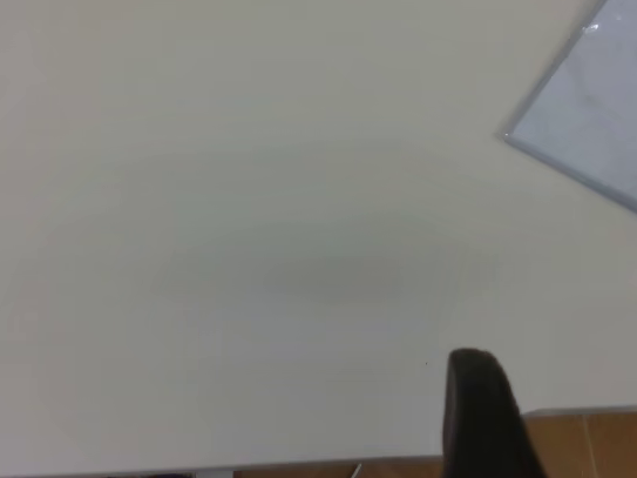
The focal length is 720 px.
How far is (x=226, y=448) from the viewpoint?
45.5 cm

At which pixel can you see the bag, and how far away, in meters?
[627,108], 0.553 meters

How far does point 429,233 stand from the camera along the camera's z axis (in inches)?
20.29

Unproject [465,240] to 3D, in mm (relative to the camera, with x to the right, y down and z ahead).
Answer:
(105, 1, 513)

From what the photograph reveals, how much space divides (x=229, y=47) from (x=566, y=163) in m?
0.282

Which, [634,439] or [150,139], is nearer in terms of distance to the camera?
[150,139]

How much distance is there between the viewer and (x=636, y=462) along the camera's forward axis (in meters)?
1.302

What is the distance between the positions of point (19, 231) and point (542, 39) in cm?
42.9

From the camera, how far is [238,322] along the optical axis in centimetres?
48.9

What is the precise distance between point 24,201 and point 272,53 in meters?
0.223

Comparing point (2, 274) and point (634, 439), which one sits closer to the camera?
point (2, 274)

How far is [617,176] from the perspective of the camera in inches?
20.81

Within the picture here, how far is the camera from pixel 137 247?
514 millimetres

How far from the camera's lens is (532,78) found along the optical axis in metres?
0.569

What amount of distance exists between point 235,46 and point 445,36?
0.567 ft

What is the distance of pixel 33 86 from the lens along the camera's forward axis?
0.575 meters

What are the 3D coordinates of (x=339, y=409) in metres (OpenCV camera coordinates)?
(0.014, 0.110, 0.464)

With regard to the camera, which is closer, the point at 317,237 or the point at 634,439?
the point at 317,237
